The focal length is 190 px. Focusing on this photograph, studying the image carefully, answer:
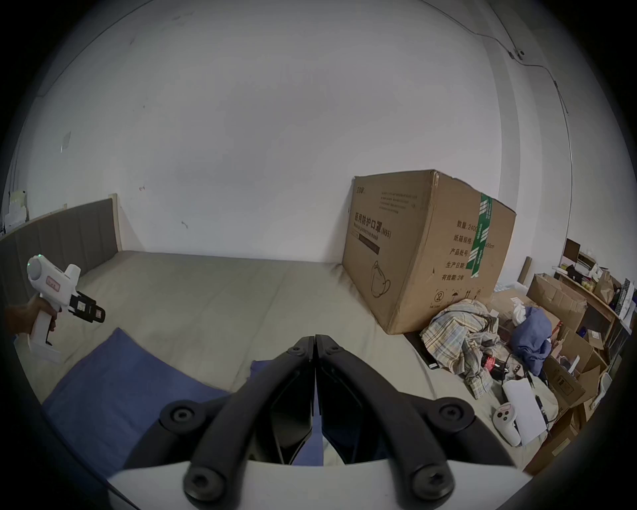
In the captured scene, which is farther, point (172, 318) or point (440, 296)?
point (440, 296)

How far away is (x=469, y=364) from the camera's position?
0.345m

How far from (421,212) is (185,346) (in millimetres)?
703

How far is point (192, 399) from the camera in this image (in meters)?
0.242

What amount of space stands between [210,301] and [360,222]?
70.9cm

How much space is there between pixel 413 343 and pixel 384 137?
3.344ft

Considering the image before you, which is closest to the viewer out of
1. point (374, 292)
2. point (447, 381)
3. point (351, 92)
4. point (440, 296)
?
point (447, 381)

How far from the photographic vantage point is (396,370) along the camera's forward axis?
39.9 centimetres

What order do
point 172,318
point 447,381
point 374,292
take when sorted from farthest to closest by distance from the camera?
point 374,292 → point 172,318 → point 447,381

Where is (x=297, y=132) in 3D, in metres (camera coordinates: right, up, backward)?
(-0.108, 0.628, -0.834)

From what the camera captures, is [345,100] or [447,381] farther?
[345,100]

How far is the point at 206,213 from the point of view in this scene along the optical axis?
0.894m

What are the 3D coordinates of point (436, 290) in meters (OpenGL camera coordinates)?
(0.366, -0.108, -0.505)

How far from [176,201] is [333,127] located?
3.102ft

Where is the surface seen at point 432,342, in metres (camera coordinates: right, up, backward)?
(0.326, -0.250, -0.442)

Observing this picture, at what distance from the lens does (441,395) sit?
0.309 m

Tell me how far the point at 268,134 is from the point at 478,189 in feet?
5.033

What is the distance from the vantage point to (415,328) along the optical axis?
547 millimetres

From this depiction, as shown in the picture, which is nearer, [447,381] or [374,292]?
[447,381]

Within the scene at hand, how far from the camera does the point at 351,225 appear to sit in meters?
0.971

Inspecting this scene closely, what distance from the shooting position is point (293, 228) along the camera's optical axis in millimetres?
1005

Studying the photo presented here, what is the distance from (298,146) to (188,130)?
0.634 meters

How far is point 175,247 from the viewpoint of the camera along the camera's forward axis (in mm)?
916
